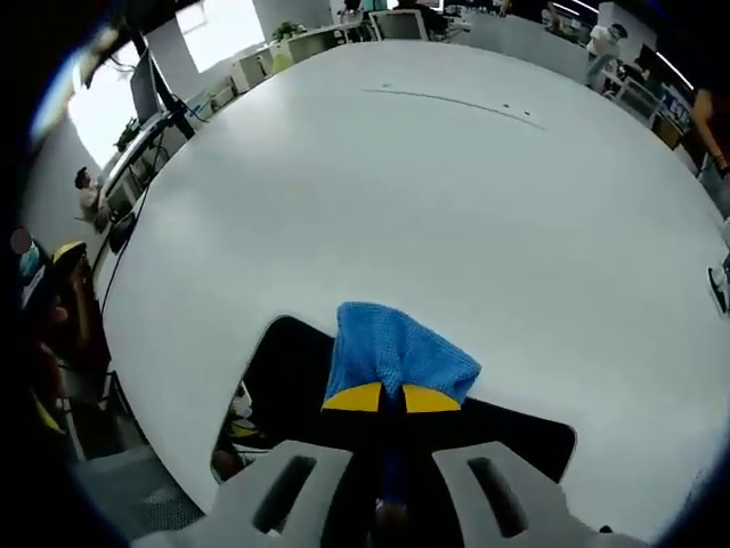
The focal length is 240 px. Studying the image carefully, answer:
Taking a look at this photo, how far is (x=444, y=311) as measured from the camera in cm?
15.1

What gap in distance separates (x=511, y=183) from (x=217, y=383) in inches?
12.34

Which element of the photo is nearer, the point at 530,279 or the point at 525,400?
the point at 525,400

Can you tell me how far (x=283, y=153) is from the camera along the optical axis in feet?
0.852

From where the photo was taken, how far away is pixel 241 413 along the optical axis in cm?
13.1

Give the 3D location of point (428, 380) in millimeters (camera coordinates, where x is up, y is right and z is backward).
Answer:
(-45, 22, -97)

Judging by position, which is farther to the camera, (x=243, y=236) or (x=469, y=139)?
(x=469, y=139)

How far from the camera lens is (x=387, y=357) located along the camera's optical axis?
0.352 ft

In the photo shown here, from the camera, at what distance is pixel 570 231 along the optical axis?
0.539 feet

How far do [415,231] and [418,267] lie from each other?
0.032 metres

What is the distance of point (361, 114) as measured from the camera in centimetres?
28.0

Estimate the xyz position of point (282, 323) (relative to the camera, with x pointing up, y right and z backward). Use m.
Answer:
(-0.031, -0.066, -0.156)

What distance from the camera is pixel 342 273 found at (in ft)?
0.565

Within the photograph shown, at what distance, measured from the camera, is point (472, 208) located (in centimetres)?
18.4

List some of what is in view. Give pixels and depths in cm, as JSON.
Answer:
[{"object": "crumpled blue cleaning cloth", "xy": [396, 349], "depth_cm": 10.9}]

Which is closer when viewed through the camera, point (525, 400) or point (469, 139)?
point (525, 400)

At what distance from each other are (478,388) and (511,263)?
0.093m

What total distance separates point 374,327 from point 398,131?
0.238 meters
